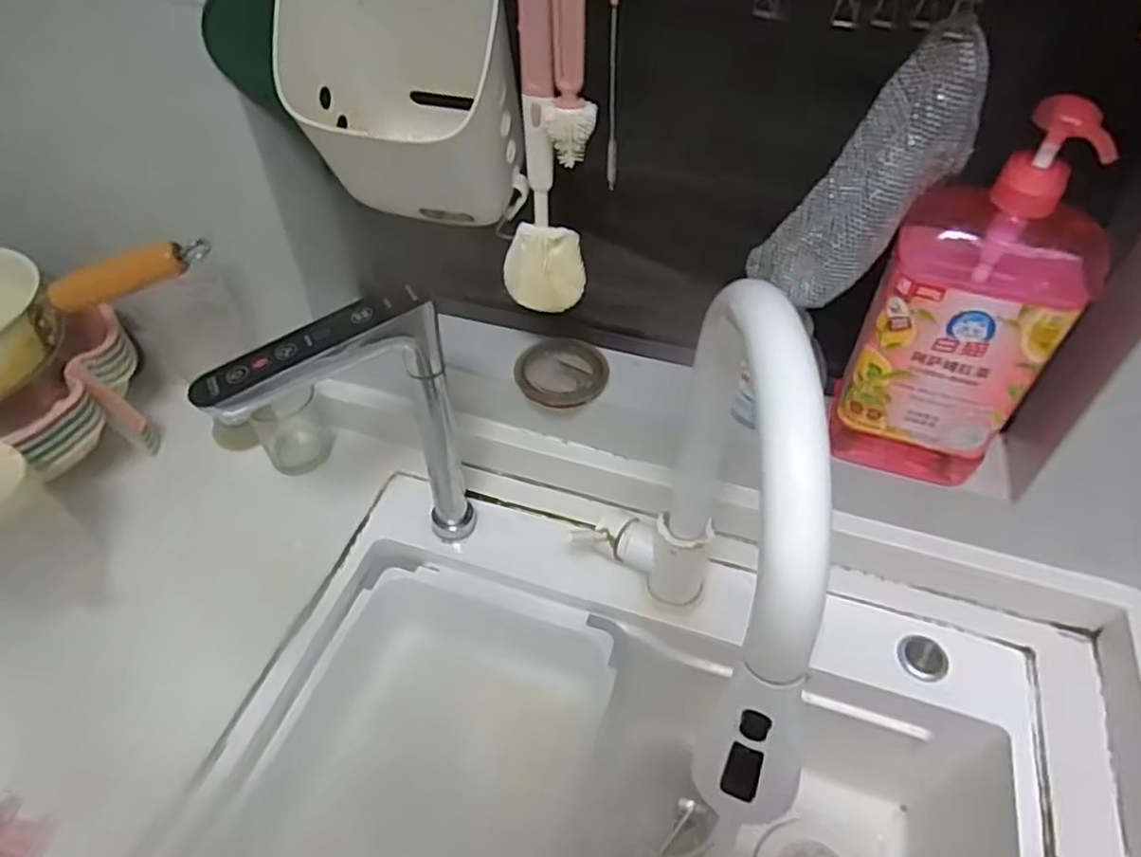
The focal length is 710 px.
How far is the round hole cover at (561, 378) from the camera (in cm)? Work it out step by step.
Edge pixels: (513, 373), (609, 373)
Actual size ≈ 8.7 cm
Size in the image = 609 − 513 = 96 px
Depth = focal length × actual size / size in the image = 710 × 8.7 / 96 = 64.3 cm
